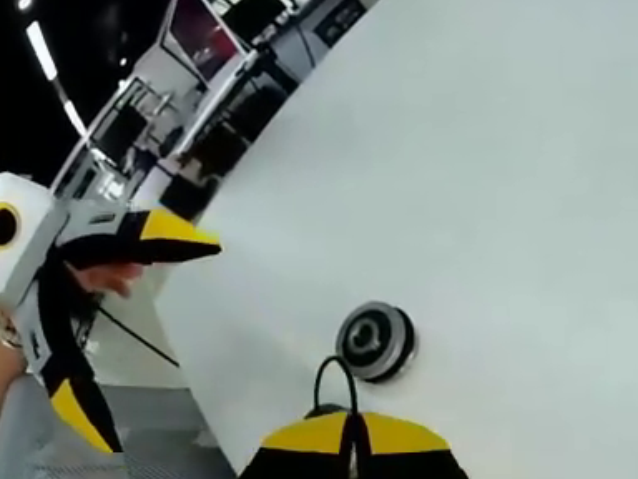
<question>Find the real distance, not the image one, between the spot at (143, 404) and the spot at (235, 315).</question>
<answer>133 mm</answer>
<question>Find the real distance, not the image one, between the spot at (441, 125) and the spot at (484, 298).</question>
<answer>157 mm</answer>
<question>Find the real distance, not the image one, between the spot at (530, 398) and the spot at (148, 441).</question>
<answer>292 mm</answer>
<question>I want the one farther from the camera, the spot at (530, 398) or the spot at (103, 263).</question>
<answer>The spot at (103, 263)</answer>
